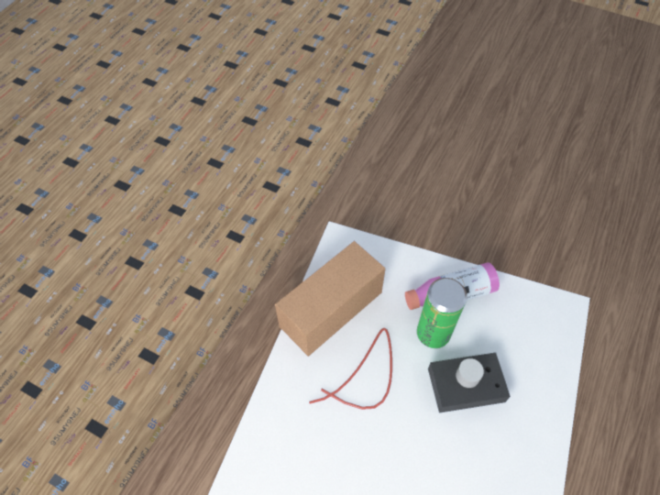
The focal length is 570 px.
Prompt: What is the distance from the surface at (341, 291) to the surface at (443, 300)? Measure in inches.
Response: 6 in

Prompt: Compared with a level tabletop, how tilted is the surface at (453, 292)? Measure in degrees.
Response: 0 degrees

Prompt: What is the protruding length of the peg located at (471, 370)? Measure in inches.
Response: 1 in

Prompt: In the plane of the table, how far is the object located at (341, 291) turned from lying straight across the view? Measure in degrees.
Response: 43 degrees

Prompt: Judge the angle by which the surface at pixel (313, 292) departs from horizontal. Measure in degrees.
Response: 0 degrees

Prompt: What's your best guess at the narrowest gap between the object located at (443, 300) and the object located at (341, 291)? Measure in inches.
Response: 3 in

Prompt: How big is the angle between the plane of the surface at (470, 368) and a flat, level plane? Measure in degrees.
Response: 0 degrees

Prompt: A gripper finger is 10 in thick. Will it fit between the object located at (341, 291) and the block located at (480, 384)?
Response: no

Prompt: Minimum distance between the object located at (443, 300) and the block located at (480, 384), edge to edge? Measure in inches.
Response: 1 in

